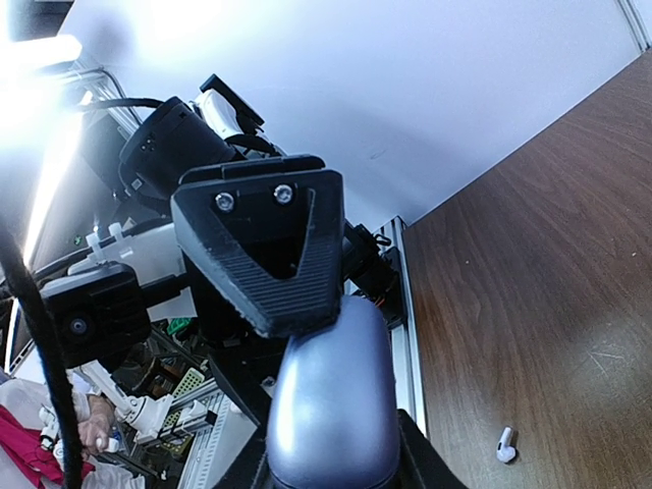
Q1. How far apart, point to point, are the surface at 460,30 and the charging case at 331,396?
a: 668 mm b: 1252 mm
A1. a

Q2. Find which of the charging case at 331,396 and the surface at 565,363 lies farther from the camera.
a: the charging case at 331,396 b: the surface at 565,363
A2. b

Q3. the depth at the surface at 515,472?
a: 127 mm b: 226 mm
A3. b

